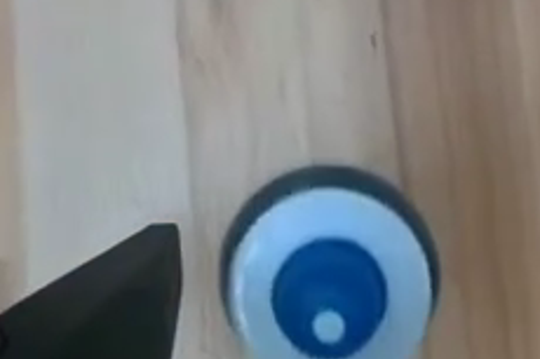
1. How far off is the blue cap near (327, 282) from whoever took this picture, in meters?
0.096 meters or so.
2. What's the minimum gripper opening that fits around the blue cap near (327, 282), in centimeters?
Probably around 1.4 centimeters.
